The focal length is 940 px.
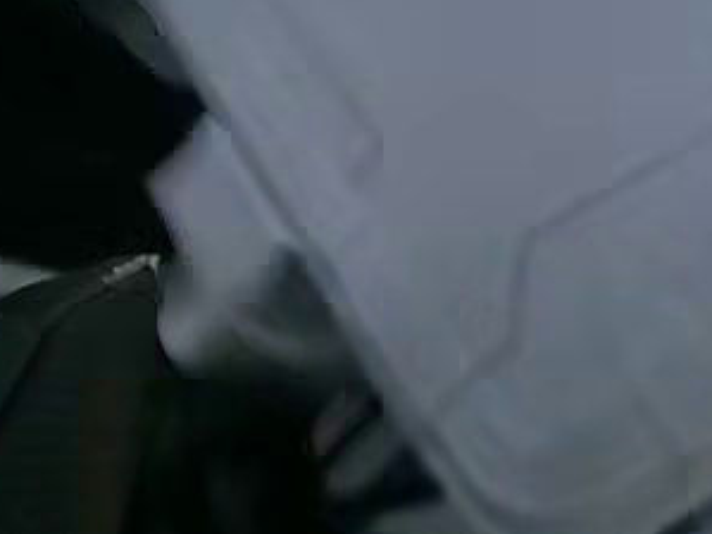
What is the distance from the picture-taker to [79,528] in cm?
7.8

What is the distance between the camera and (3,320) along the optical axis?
77 mm

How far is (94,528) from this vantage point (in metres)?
0.081

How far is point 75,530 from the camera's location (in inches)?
3.03

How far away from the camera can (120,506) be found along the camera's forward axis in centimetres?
8.7
